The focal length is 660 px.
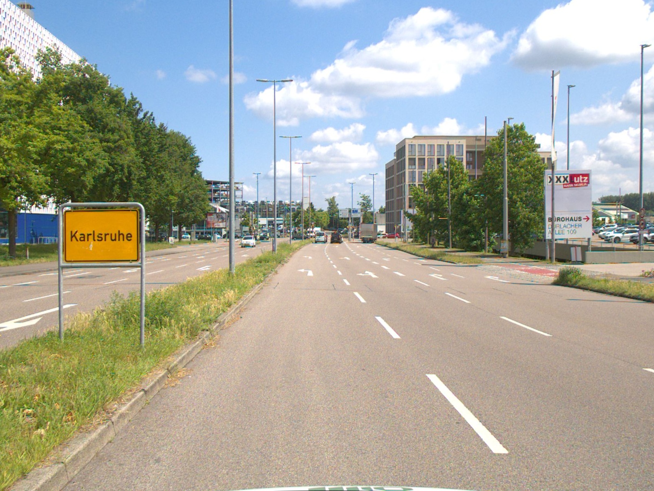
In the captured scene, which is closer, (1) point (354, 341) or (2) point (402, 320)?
(1) point (354, 341)

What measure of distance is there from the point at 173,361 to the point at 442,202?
7137cm

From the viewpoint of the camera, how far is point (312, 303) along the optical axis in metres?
15.7

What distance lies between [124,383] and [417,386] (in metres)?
2.87

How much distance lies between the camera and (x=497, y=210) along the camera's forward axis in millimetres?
54043

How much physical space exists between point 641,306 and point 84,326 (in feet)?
45.3

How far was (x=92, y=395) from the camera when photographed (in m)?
5.02

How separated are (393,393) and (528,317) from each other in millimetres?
8208

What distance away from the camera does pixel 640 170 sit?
44.2m

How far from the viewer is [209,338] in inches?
374

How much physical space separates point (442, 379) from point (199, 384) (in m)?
2.58

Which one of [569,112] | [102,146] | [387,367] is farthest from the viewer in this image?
[569,112]

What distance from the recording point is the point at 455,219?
65.8m

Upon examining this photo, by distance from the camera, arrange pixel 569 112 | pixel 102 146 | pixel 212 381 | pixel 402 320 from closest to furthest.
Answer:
pixel 212 381, pixel 402 320, pixel 102 146, pixel 569 112

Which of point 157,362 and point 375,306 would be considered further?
point 375,306

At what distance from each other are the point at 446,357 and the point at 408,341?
1.25 meters

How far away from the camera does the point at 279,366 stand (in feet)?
25.4

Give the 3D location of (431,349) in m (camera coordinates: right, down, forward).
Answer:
(1.45, 1.38, 9.26)

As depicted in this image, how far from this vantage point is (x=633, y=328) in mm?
12292

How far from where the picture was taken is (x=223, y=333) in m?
10.4

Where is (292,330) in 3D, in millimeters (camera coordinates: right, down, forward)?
(-562, 1331, 10824)

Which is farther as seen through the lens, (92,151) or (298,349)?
(92,151)

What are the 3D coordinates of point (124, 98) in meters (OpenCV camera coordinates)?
(-17.60, -12.20, 57.41)
